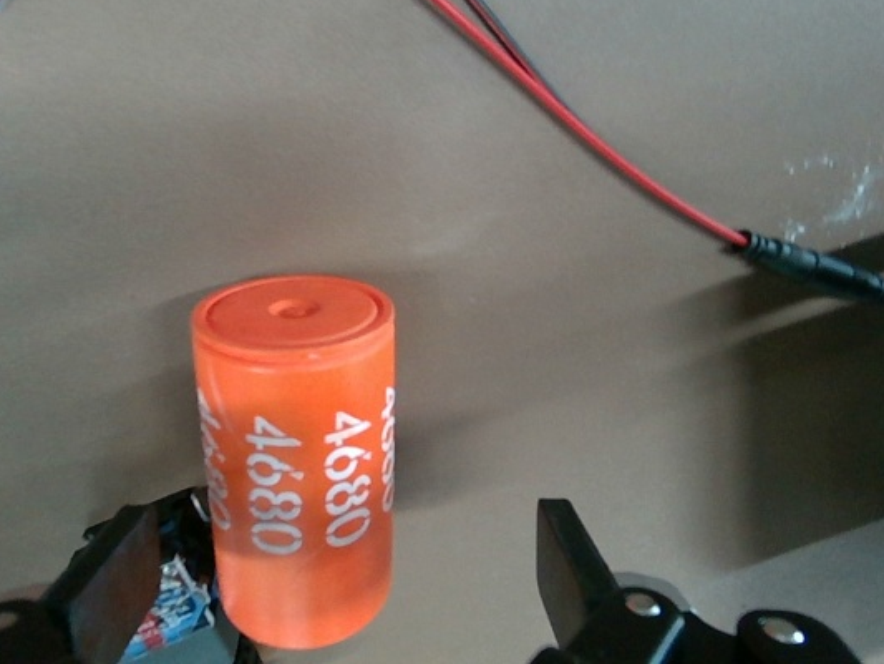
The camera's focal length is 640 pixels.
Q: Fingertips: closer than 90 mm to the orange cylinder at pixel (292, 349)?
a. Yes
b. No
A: a
